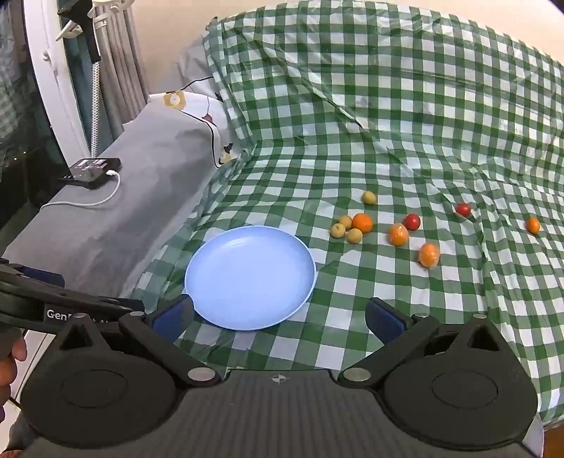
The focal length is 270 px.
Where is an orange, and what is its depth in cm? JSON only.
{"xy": [361, 221], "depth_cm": 45.7}
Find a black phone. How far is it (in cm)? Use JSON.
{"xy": [89, 172], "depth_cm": 37.1}
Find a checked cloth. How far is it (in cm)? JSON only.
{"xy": [433, 112], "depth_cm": 54.8}
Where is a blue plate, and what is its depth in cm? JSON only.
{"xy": [251, 277], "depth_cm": 40.3}
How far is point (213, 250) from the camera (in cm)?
43.3
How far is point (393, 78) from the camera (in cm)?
53.3
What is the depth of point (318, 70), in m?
0.578
